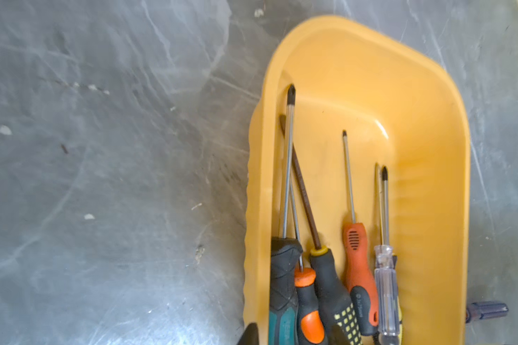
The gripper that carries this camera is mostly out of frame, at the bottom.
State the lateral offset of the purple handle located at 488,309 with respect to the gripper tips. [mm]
Right 244 millimeters.

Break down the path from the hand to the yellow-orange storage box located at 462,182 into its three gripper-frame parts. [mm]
Right 133 millimeters, up 20 millimeters, forward 108 millimeters.

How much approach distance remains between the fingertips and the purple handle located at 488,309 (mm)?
~141 millimeters.

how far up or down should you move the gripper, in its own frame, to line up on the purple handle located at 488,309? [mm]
Down 152 millimeters.

